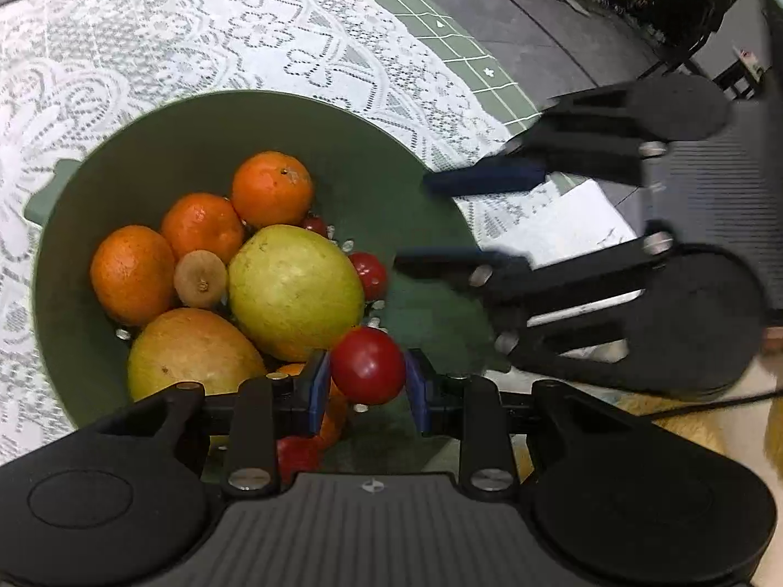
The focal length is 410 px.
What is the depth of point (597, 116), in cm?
14.3
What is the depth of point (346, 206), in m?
0.246
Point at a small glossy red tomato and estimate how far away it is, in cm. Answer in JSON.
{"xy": [297, 454], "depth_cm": 14.9}
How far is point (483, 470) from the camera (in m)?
0.063
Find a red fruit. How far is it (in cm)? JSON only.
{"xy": [368, 369], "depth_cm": 14.2}
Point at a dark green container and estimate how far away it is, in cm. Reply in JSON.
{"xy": [190, 145], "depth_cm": 19.1}
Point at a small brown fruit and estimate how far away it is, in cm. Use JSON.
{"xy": [199, 275], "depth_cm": 17.9}
